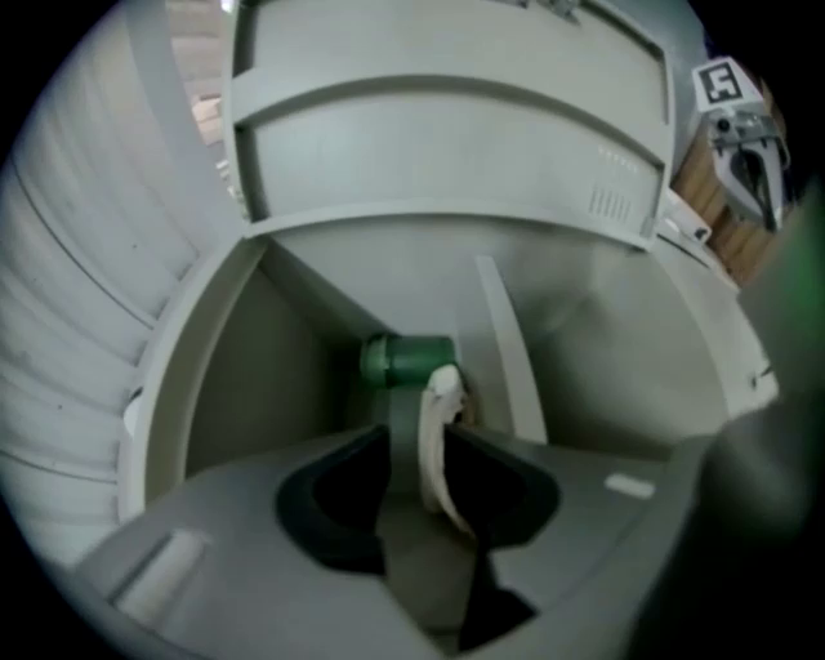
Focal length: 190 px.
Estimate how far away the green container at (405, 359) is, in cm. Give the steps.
Physical span ≈ 8.2 cm
Edges: (407, 335), (407, 387)
Span in pixels = 387 - 335 = 52 px
Distance = focal length * physical span / span in pixels = 190 * 8.2 / 52 = 30.0 cm
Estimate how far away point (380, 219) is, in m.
0.155
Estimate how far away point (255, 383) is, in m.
0.143
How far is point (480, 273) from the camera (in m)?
0.169
